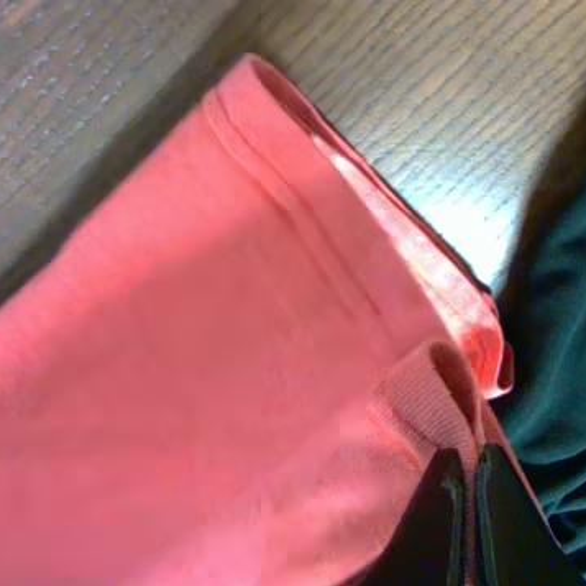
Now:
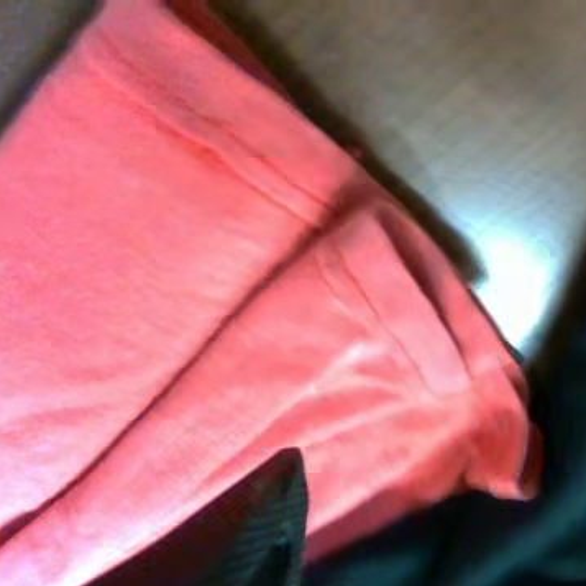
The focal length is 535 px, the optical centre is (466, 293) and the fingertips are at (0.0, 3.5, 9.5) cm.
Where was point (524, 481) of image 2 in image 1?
[502, 381]
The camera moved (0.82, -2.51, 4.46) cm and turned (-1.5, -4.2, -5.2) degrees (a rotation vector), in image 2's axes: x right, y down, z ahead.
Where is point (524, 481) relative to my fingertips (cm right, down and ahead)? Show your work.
Match in image 1: (502, 381)
Lens distortion: small
Without the rotation = (502, 381) rotated by (1.5, 4.2, 5.2) degrees = (534, 372)
Disparity in y = 372 - 481 = -109 px
Pixels from centre = 372 - 293 = 79 px
Depth = (focal length · move down - pixels from centre · move ahead) / disparity = (535 · (-2.51) - 79 · 4.46) / (-109) = (-1342.85 - 352.34) / (-109) = -1695.19 / (-109) = 15.6 cm
Right of the camera = (x - centre x) · depth / focal length = (524 - 466) · 15.6 / 535 = 1.7 cm
Down from the camera = (y - centre y) · depth / focal length = (481 - 293) · 15.6 / 535 = 5.5 cm
Offset = (right, down, depth) - fingertips = (1.7, 5.5, 15.6) - (0.0, 3.5, 9.5) = (1.7, 2.0, 6.1) cm
Between the fingers? no
